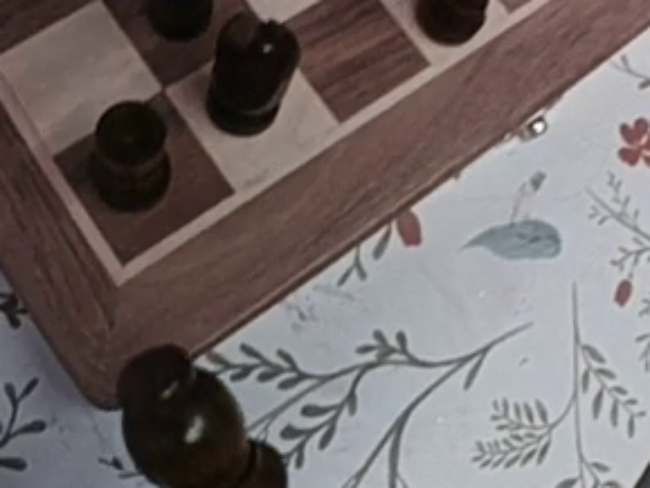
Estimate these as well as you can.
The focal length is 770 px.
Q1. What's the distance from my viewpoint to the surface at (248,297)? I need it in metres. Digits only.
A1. 0.169

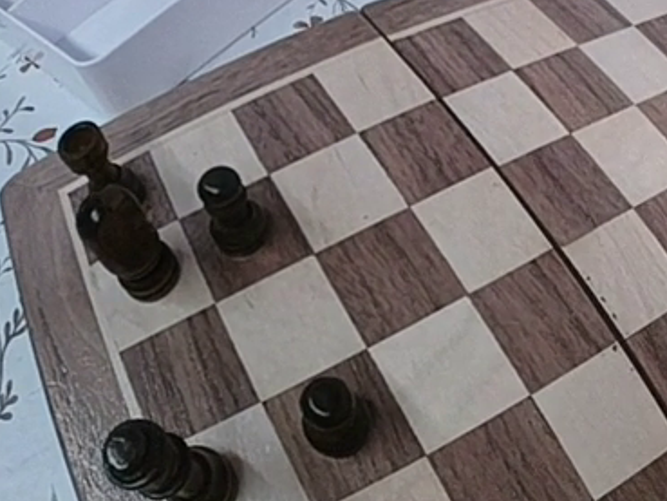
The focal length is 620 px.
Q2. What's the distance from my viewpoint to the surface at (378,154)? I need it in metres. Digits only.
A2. 0.180

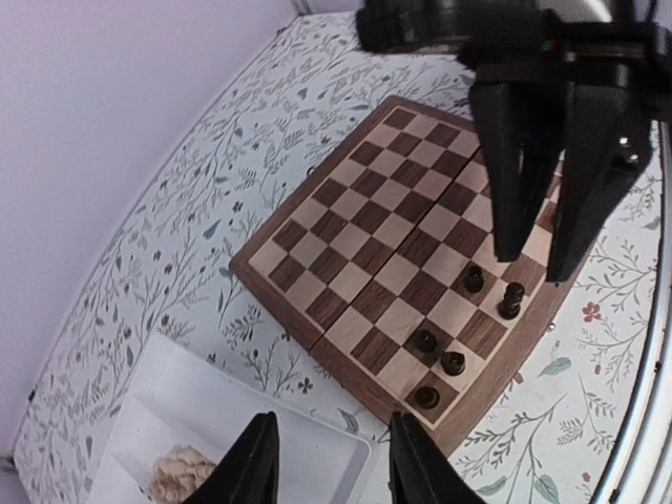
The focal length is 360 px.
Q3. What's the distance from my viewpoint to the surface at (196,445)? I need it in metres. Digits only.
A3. 0.309

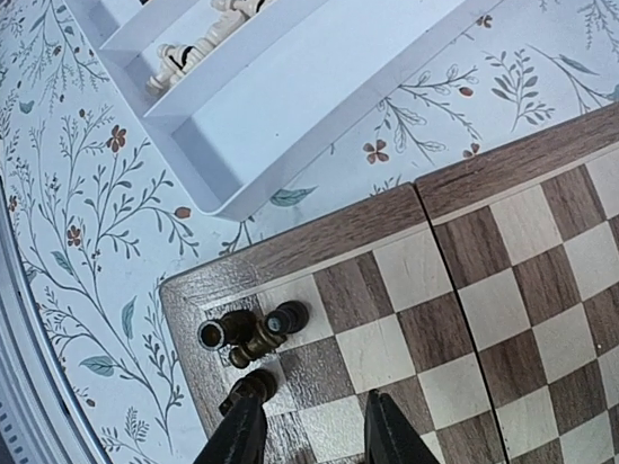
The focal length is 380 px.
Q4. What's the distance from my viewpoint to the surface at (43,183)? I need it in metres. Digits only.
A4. 0.256

